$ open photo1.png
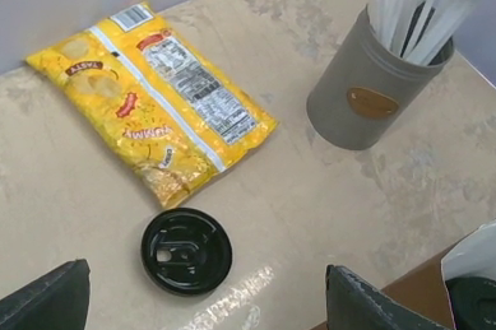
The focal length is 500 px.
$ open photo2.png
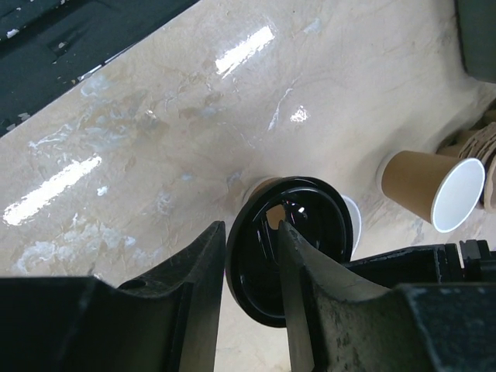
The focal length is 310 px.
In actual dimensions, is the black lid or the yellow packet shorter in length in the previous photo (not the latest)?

the black lid

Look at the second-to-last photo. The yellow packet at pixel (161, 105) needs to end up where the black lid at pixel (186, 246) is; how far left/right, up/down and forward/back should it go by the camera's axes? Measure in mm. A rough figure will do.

right by 32 mm / down by 149 mm / back by 50 mm

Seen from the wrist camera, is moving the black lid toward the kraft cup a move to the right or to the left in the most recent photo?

right

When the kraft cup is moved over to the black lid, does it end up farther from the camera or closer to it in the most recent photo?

closer

